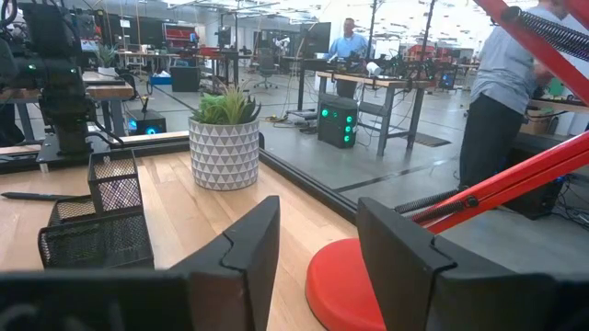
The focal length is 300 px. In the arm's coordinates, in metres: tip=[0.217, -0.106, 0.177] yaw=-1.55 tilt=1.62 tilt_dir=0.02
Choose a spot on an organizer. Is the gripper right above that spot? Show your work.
Organizer: pixel (96, 220)
Spot straight below the gripper: below the image
Gap right in the image ~ -0.223 m
Gap up in the image ~ 0.194 m
Image right, in the arm's axes = (cos(yaw), sin(yaw)) = (cos(-1.55), sin(-1.55)) = (0.021, -1.000)
Image up, in the arm's axes = (-sin(yaw), cos(yaw)) = (1.000, 0.021)
Move = gap right * image right + gap up * image up = -0.223 * (0.021, -1.000) + 0.194 * (1.000, 0.021) = (0.189, 0.227) m
Goal = tip + move = (0.217, -0.106) + (0.189, 0.227) = (0.406, 0.121) m
Length of the move = sqrt(0.189**2 + 0.227**2) = 0.295 m
Lined up (within 0.02 m)? 0.295 >= 0.02, so no
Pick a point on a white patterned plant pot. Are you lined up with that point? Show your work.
White patterned plant pot: pixel (225, 151)
Spot straight below the gripper: below the image
Gap right in the image ~ -0.125 m
Gap up in the image ~ 0.405 m
Image right, in the arm's axes = (cos(yaw), sin(yaw)) = (cos(-1.55), sin(-1.55)) = (0.021, -1.000)
Image up, in the arm's axes = (-sin(yaw), cos(yaw)) = (1.000, 0.021)
Move = gap right * image right + gap up * image up = -0.125 * (0.021, -1.000) + 0.405 * (1.000, 0.021) = (0.402, 0.134) m
Goal = tip + move = (0.217, -0.106) + (0.402, 0.134) = (0.619, 0.028) m
Length of the move = sqrt(0.402**2 + 0.134**2) = 0.424 m
Lined up (within 0.02 m)? 0.424 >= 0.02, so no
